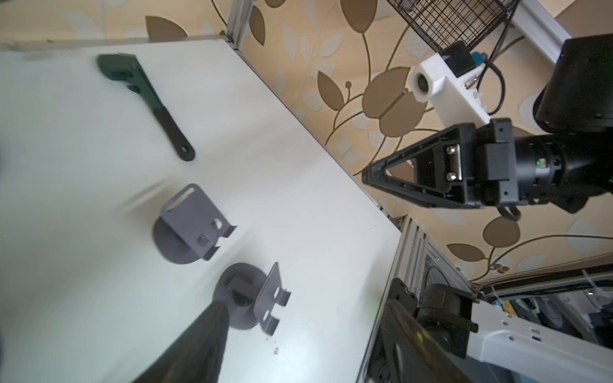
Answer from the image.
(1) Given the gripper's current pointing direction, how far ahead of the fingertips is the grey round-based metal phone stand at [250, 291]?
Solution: 0.146 meters
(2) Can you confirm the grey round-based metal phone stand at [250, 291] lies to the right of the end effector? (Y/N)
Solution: N
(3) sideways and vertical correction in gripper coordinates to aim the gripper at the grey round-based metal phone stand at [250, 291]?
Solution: 0.078 meters to the left and 0.166 meters down
